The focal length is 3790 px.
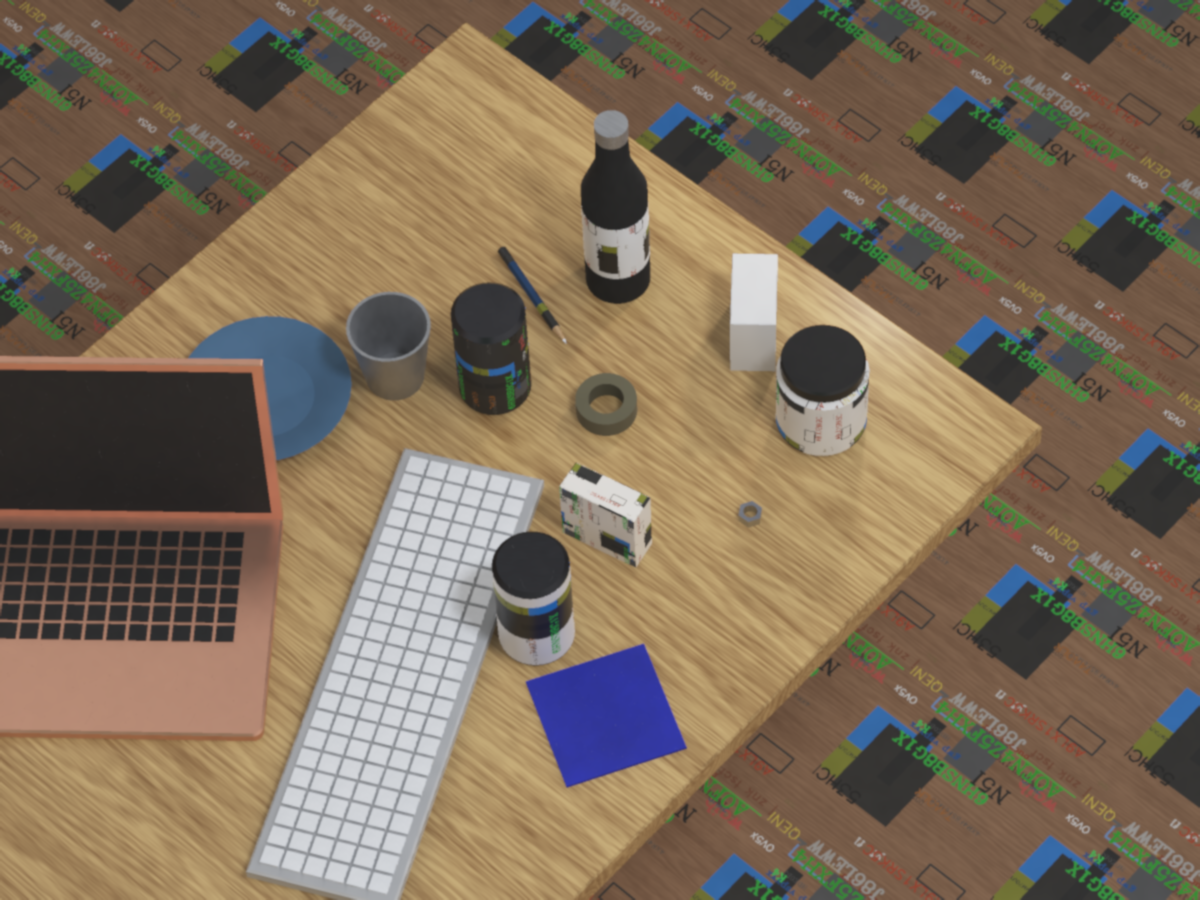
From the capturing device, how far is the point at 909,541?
3323 mm

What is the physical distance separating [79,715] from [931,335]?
147.3 centimetres

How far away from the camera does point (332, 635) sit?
10.794 feet

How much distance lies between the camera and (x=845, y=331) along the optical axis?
3324 millimetres

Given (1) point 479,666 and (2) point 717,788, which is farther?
(2) point 717,788

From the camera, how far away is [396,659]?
325.6cm

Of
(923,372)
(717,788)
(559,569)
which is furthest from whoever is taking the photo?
(717,788)

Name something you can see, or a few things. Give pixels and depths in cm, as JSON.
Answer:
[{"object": "keyboard", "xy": [394, 683], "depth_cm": 324.6}, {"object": "jar", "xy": [822, 390], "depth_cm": 329.2}]

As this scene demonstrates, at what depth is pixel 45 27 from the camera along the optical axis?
469.2 cm

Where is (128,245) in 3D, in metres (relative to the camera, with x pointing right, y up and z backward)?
(-0.561, 0.244, -4.508)

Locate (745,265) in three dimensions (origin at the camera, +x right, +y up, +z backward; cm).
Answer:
(13.1, 16.5, -339.6)

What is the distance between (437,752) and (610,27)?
65.20 inches

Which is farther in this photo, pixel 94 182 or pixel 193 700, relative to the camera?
pixel 94 182

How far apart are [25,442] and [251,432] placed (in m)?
0.199

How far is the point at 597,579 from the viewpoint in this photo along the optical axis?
10.867 feet

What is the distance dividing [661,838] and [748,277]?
88.6 centimetres

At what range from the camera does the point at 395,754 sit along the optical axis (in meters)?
3.206

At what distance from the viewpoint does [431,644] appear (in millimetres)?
3266
